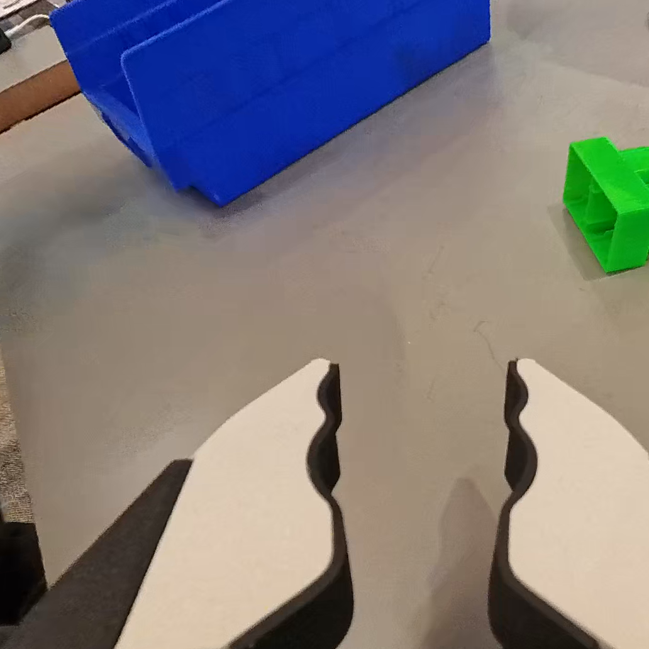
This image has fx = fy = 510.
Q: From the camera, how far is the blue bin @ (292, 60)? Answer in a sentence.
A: It's roughly 15 inches from the lens.
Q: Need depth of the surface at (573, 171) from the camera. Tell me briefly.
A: 10 inches, roughly.
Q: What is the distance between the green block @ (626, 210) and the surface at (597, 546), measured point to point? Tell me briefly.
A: Roughly 7 inches in a straight line.
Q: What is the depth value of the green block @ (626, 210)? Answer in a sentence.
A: It's roughly 8 inches from the lens.
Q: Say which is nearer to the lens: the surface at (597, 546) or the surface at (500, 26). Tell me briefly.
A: the surface at (597, 546)
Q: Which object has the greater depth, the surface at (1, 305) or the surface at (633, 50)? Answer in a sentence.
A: That would be the surface at (1, 305).
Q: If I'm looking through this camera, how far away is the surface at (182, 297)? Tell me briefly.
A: 13 inches or so.
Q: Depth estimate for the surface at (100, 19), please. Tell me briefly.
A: 20 inches from the camera.
